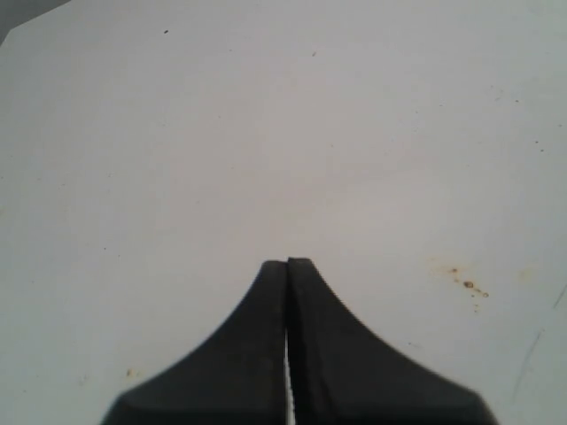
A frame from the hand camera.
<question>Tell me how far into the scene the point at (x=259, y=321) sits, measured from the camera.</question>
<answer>82 mm from the camera.</answer>
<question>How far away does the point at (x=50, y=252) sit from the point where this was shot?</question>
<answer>Looks like 413 mm.</answer>
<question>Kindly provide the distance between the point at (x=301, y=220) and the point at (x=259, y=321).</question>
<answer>It comes to 246 mm.</answer>
